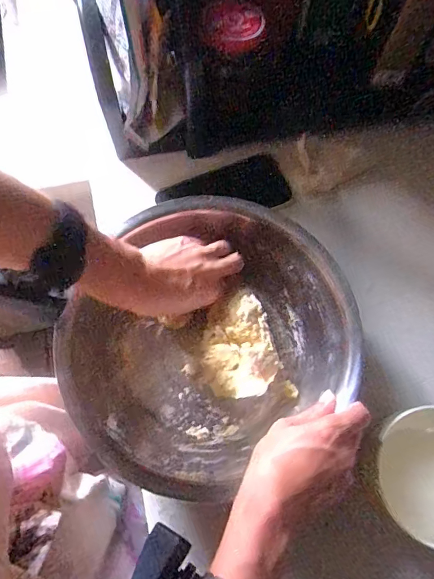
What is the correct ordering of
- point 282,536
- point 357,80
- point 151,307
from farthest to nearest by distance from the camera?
1. point 357,80
2. point 151,307
3. point 282,536

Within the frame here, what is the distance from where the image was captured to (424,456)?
42.4 cm

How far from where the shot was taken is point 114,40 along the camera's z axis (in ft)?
1.383

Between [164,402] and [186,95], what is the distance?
330mm

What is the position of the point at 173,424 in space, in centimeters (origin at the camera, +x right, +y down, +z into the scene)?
(-4.4, 13.5, 44.0)

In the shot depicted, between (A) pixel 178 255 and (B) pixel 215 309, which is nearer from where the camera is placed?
(A) pixel 178 255

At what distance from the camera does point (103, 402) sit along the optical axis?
1.445 feet

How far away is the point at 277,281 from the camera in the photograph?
459mm

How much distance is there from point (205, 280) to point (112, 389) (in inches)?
6.01

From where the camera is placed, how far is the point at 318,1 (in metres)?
0.466

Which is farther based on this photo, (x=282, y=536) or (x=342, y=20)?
(x=342, y=20)

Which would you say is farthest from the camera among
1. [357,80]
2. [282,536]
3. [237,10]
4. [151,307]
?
[357,80]

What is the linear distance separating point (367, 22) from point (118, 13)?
0.269 metres

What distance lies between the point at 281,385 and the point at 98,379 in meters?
0.188

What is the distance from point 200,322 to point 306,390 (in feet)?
0.422

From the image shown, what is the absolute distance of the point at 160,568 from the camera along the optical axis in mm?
289

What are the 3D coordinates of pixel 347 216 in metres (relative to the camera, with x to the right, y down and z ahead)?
(0.163, -0.090, 0.545)

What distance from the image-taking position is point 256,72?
49.5 cm

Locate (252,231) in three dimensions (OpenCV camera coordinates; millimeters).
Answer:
(35, -57, 432)

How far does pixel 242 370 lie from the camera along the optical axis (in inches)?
16.03

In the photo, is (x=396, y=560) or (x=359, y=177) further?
(x=359, y=177)

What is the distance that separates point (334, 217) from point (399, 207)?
78 millimetres

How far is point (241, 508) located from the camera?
304 mm
